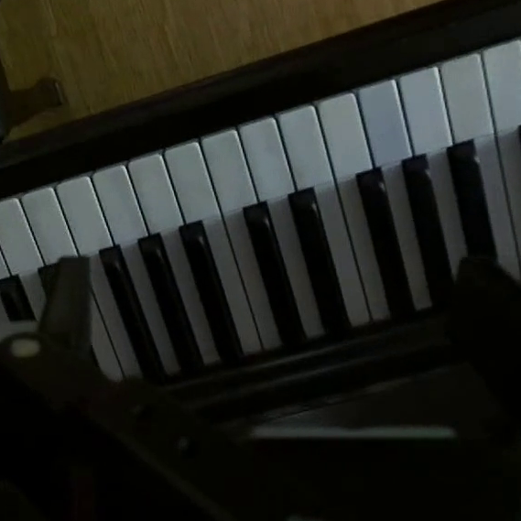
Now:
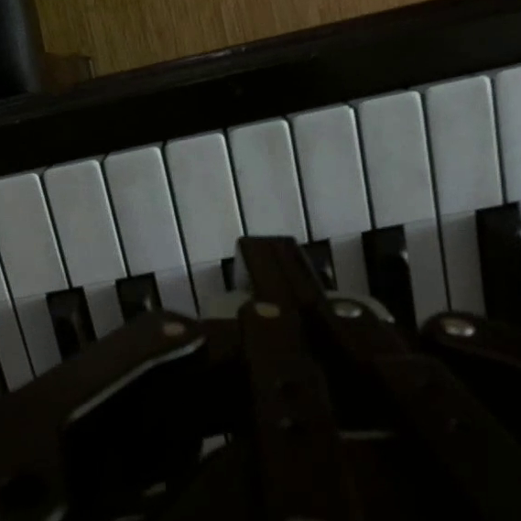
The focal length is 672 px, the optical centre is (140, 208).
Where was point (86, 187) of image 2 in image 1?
[13, 214]
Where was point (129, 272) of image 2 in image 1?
[45, 263]
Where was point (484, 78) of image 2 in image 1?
[233, 131]
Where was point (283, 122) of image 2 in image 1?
[122, 166]
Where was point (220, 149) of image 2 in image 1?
[88, 185]
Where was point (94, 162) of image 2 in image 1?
[15, 199]
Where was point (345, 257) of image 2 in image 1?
[171, 242]
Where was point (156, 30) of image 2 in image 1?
[111, 51]
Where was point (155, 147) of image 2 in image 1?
[49, 188]
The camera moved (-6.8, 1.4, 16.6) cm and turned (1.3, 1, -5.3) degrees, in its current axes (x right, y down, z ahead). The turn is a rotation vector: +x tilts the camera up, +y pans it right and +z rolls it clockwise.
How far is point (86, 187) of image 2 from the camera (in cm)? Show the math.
Same point in image 1: (13, 214)
Lens distortion: small
Without the rotation = (13, 214) rotated by (-1.3, -1, 5.3) degrees = (0, 217)
Parallax in x = 0 - 86 = -86 px
Pixels from centre = 0 - 140 = -140 px
Depth = (focal length * move right - pixels from centre * move ahead) / parallax = (672 * (-6.8) - (-140) * 16.6) / (-86) = (-4569.6 - (-2324)) / (-86) = -2245.6 / (-86) = 26.1 cm
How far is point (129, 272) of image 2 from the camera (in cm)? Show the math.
Same point in image 1: (45, 263)
Lens distortion: small
Without the rotation = (45, 263) rotated by (-1.3, -1, 5.3) degrees = (27, 269)
Parallax in x = 27 - 129 = -102 px
Pixels from centre = 27 - 140 = -113 px
Depth = (focal length * move right - pixels from centre * move ahead) / parallax = (672 * (-6.8) - (-113) * 16.6) / (-102) = (-4569.6 - (-1875.8)) / (-102) = -2693.8 / (-102) = 26.4 cm
